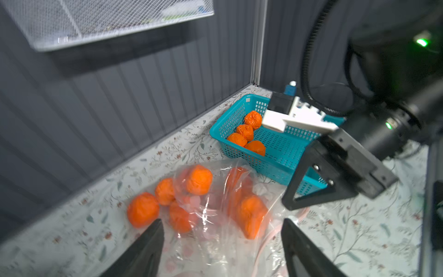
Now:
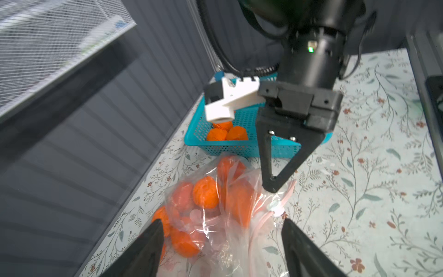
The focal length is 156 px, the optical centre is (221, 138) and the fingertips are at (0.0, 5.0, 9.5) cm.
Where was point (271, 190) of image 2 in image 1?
[288, 207]
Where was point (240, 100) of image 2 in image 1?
[299, 124]
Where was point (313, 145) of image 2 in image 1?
[343, 196]
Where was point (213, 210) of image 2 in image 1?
[213, 203]
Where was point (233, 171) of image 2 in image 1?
[243, 177]
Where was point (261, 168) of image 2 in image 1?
[289, 187]
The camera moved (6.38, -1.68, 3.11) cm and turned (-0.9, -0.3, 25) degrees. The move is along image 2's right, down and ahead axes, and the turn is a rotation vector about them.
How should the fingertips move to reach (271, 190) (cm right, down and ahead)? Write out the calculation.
In image 1: (288, 207)
Lens distortion: small
Corrected for the turn = (288, 207) rotated by (0.9, 0.3, -25) degrees = (311, 170)
Disparity in x = 311 - 271 = 40 px
Pixels from centre = 311 - 221 = 90 px
Depth = (focal length · move right - pixels from centre · move ahead) / disparity = (156 · 6.38 - 90 · 3.11) / 40 = (995.28 - 279.9) / 40 = 715.38 / 40 = 17.9 cm
Right of the camera ≈ 5.8 cm
Down from the camera ≈ 5.6 cm
Offset = (right, down, depth) - fingertips = (5.8, 5.6, 17.9) - (0.0, 5.0, 9.5) = (5.8, 0.6, 8.4) cm
Is that point where the fingertips would close? no
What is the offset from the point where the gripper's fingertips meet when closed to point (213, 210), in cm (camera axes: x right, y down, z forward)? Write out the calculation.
In image 1: (213, 203)
Lens distortion: small
Corrected for the turn = (213, 203) rotated by (0.9, 0.3, -25) degrees = (241, 197)
Disparity in x = 241 - 213 = 28 px
Pixels from centre = 241 - 221 = 20 px
Depth = (focal length · move right - pixels from centre · move ahead) / disparity = (156 · 6.38 - 20 · 3.11) / 28 = (995.28 - 62.2) / 28 = 933.08 / 28 = 33.3 cm
Right of the camera ≈ -1.7 cm
Down from the camera ≈ 14.5 cm
Offset = (right, down, depth) - fingertips = (-1.7, 14.5, 33.3) - (0.0, 5.0, 9.5) = (-1.7, 9.5, 23.8) cm
Is that point where the fingertips would close? no
